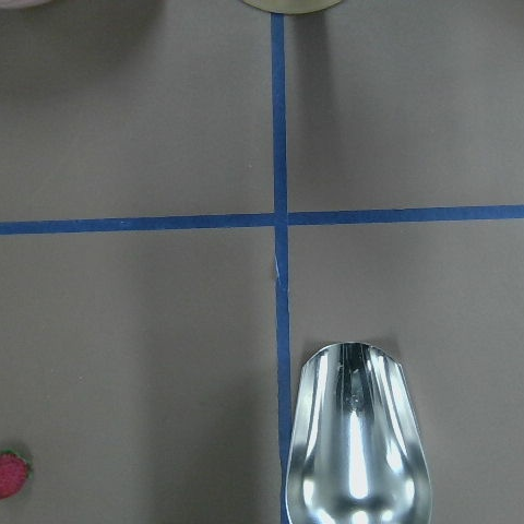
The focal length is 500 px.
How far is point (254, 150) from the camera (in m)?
0.384
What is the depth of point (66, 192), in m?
0.393
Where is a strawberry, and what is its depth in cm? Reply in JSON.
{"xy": [3, 475], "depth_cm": 36.8}
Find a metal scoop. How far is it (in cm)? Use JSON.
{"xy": [357, 466], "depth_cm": 34.8}
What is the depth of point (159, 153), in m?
0.389
